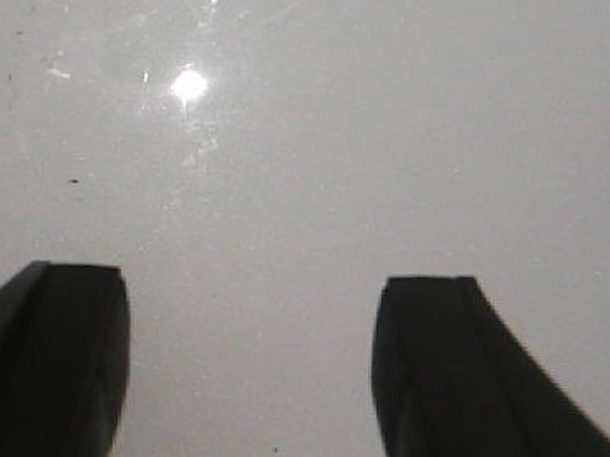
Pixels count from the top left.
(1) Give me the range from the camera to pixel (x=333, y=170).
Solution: Around 30.1 cm
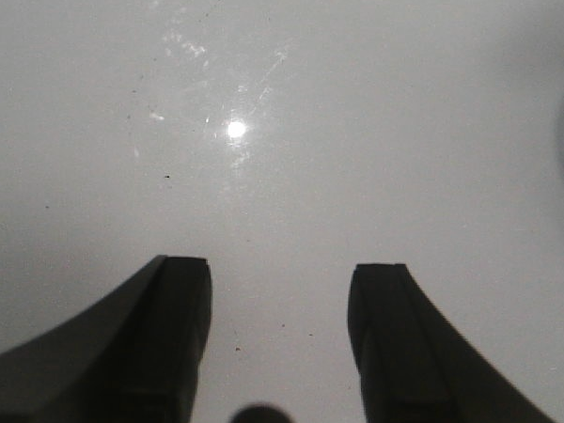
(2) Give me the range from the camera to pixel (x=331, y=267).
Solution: Around 27.1 cm
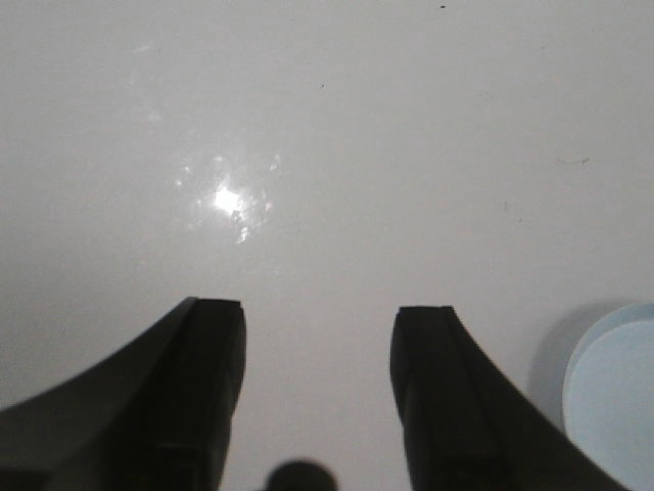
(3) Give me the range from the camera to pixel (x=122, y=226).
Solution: Around 44.1 cm
